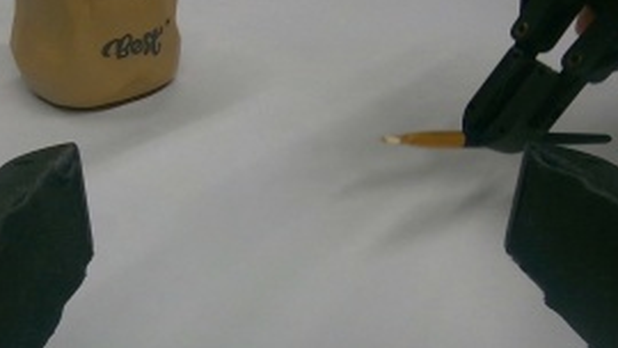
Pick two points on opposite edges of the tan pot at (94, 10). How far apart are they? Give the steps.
Actual size ≈ 7.3 cm
Edge pixels: (14, 11), (175, 11)
Size in pixels = 175 - 14 = 161 px
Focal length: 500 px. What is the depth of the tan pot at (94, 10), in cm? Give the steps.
Depth = focal length · actual size / size in pixels = 500 · 7.3 / 161 = 22.7 cm
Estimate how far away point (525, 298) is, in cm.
18.9
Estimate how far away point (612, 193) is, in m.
0.072
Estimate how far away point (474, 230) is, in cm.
21.6
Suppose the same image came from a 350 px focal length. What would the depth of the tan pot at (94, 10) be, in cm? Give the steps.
Depth = focal length · actual size / size in pixels = 350 · 7.3 / 161 = 15.9 cm
